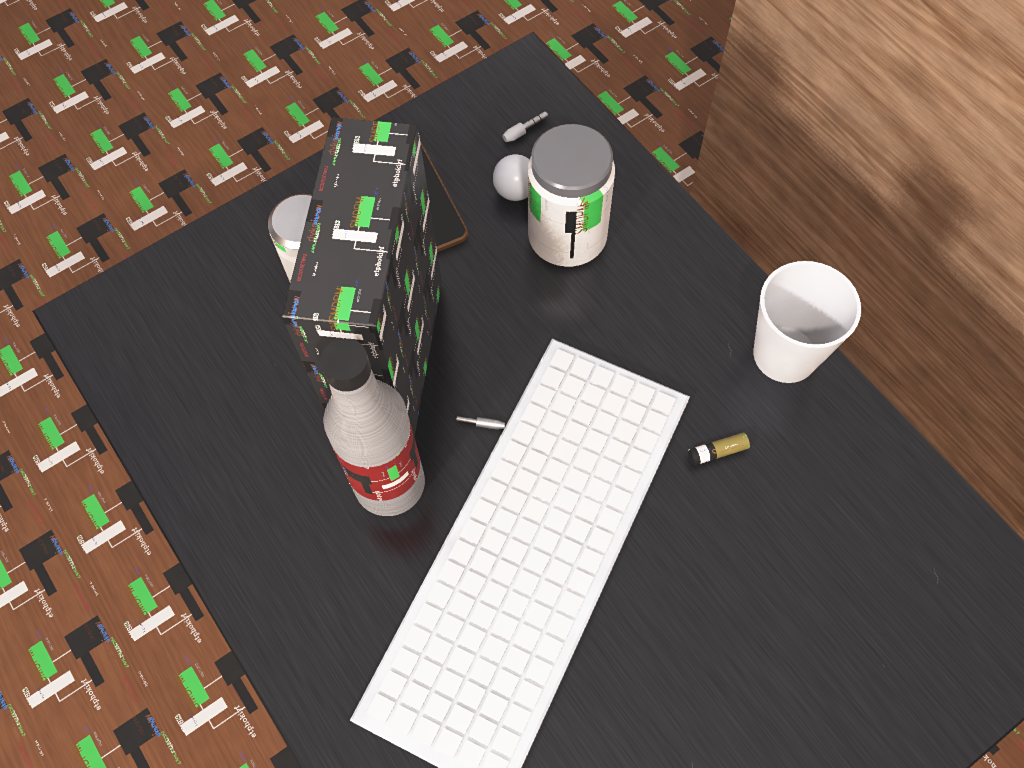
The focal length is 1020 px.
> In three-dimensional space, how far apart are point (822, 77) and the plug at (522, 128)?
Going straight from point (822, 77) to the plug at (522, 128) covers 447 mm.
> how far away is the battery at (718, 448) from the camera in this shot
The camera's distance to the battery at (718, 448) comes out to 854 mm.
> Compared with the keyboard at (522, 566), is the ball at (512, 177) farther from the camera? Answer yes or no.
yes
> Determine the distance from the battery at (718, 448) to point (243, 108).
Taking depth into account, the battery at (718, 448) and point (243, 108) are 1464 mm apart.
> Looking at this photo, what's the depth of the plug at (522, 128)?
The camera is separated from the plug at (522, 128) by 1003 mm.
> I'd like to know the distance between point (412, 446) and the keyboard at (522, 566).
The estimated distance from the keyboard at (522, 566) to point (412, 446) is 135 mm.
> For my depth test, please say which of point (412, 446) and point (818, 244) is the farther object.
Of point (412, 446) and point (818, 244), the one sitting further away is point (818, 244).
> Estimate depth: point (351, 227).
The depth at point (351, 227) is 704 mm.
